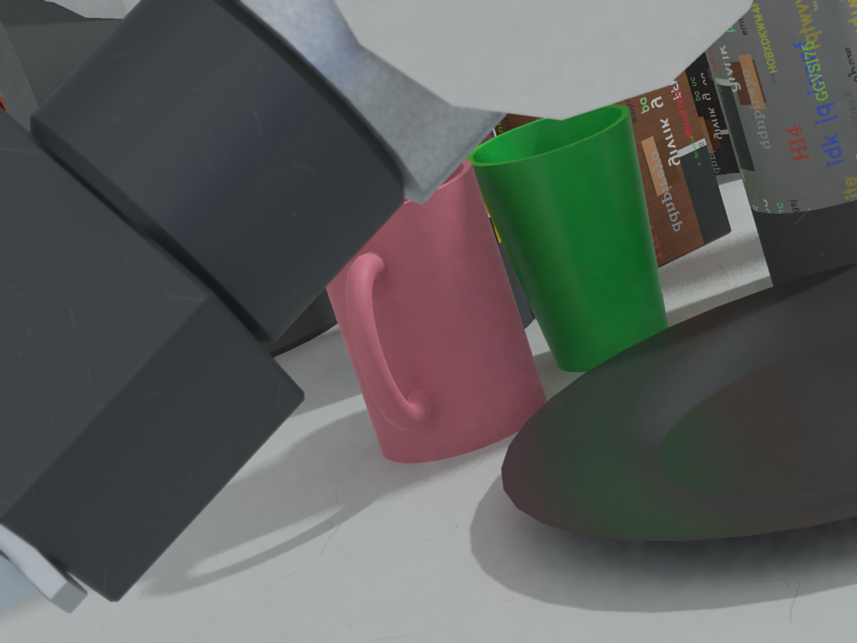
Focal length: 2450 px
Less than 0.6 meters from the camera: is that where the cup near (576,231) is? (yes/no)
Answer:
no
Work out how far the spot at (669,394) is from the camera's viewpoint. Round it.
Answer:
0.90 meters
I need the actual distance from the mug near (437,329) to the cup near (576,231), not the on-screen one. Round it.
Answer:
0.08 meters
